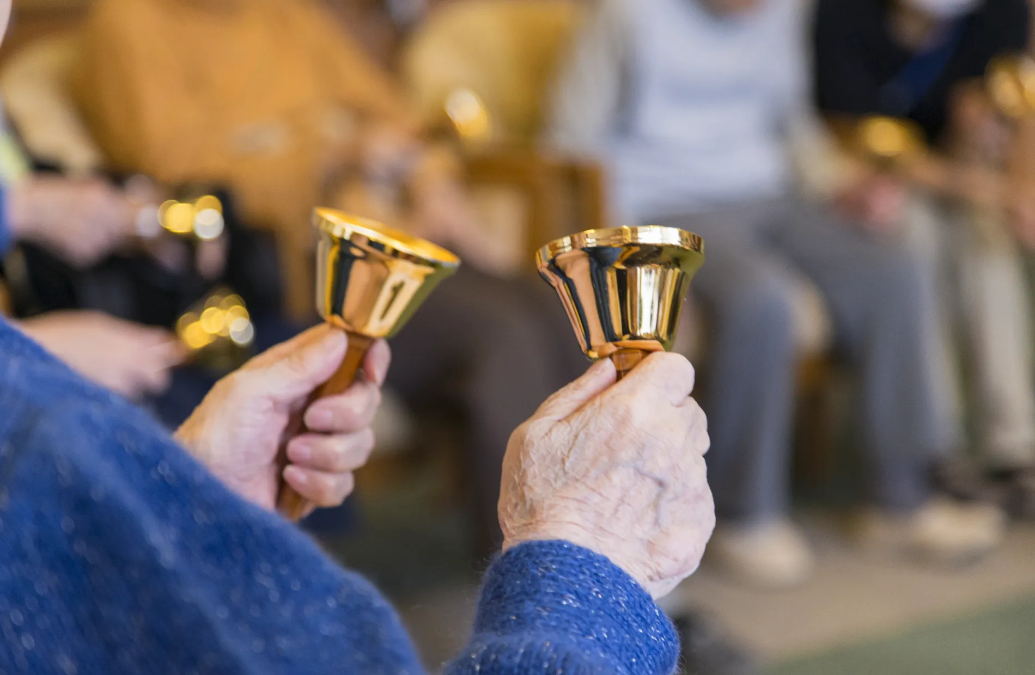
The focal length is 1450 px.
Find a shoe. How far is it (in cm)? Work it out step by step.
Pixel: (936, 531)
Endpoints: (856, 533), (1004, 531)
Size in pixels = sqrt((1004 - 856)**2 + (533 - 531)**2) = 148 px
Physical size ~ 23.0 cm
Depth = focal length * physical size / size in pixels = 1450 * 23.0 / 148 = 225.3 cm
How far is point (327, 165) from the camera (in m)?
2.018
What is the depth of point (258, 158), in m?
1.954
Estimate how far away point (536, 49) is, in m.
2.520
